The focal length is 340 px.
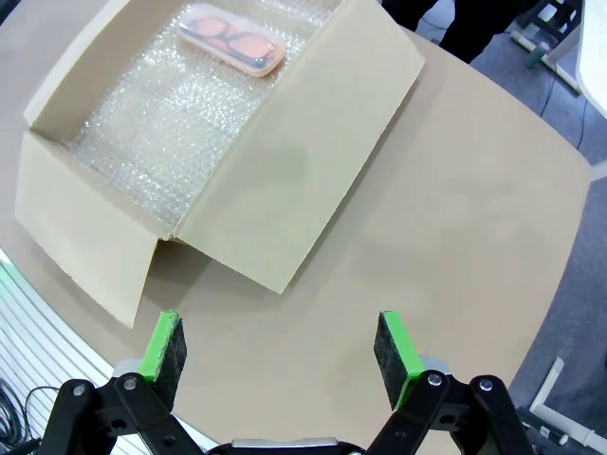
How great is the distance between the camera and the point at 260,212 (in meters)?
0.318

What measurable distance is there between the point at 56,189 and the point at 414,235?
40.2 cm

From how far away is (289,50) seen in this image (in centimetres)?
39.3

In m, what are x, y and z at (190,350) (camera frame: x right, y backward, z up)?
(-0.132, -0.368, -0.135)

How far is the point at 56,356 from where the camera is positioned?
49.8cm

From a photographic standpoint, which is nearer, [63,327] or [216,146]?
[216,146]

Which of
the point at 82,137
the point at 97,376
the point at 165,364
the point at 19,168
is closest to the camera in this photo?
the point at 165,364

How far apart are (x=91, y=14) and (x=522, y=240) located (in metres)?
0.781

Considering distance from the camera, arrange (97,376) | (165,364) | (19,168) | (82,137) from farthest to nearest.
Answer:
(97,376)
(82,137)
(19,168)
(165,364)

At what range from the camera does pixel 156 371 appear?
9.2 cm

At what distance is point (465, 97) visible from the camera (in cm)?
39.8

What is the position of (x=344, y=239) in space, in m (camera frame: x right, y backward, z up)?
(0.045, -0.379, -0.006)

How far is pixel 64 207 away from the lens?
0.299m

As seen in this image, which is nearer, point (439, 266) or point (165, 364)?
point (165, 364)

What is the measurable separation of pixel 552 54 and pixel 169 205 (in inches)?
72.97

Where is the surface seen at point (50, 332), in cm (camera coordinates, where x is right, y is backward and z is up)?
(-47.8, -50.3, -18.5)

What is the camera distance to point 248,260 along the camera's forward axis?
32.3 cm

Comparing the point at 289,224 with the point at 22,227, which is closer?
the point at 289,224

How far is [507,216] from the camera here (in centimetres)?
37.8

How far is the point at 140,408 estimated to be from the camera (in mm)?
74

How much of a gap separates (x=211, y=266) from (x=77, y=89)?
288 mm

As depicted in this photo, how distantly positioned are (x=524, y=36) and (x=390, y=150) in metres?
1.672

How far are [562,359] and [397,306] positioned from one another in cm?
136.6
